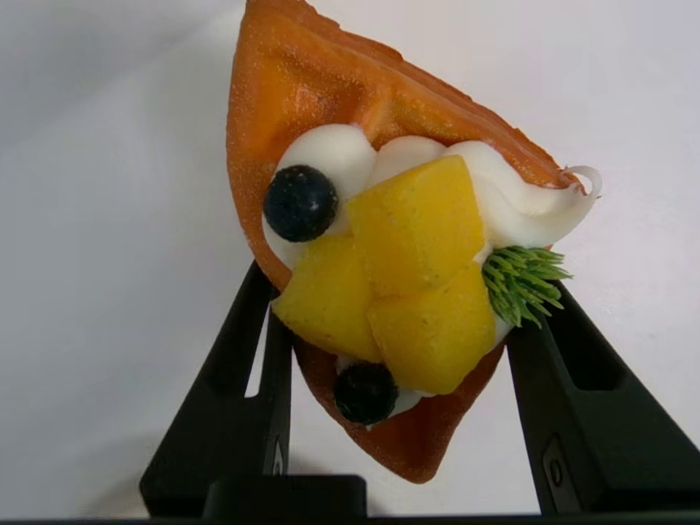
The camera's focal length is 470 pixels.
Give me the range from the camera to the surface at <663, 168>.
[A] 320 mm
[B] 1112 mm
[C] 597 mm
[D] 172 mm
D
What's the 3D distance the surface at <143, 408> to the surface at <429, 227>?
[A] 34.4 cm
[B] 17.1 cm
B
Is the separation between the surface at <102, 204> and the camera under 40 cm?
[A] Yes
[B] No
A
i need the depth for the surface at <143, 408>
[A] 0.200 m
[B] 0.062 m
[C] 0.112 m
A
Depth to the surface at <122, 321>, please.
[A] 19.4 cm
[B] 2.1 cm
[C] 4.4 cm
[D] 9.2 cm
A
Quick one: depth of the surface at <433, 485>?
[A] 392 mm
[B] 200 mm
B
